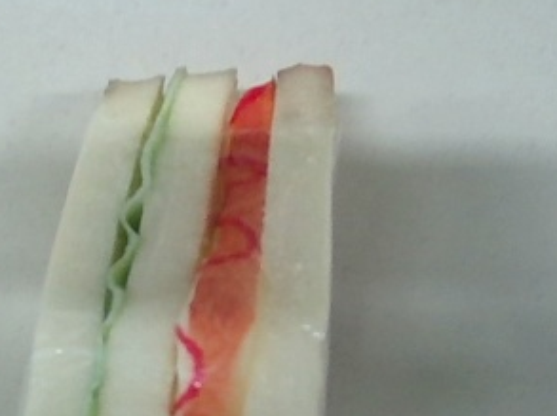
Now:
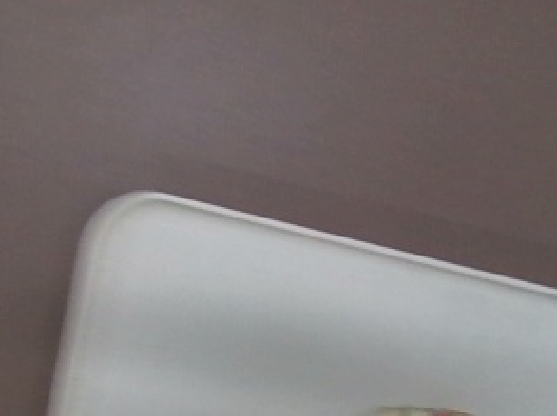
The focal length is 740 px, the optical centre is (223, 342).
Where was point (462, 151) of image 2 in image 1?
out of view
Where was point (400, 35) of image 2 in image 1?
out of view
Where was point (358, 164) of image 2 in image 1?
out of view
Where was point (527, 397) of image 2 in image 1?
out of view
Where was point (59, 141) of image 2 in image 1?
out of view
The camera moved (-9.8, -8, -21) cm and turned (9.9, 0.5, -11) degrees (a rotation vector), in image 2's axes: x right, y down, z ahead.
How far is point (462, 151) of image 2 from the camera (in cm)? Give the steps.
Same point in image 1: out of view, so can't triangulate
Depth by eye ≈ 35.3 cm
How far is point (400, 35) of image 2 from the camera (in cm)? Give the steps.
Same point in image 1: out of view, so can't triangulate
Depth by eye ≈ 34.3 cm
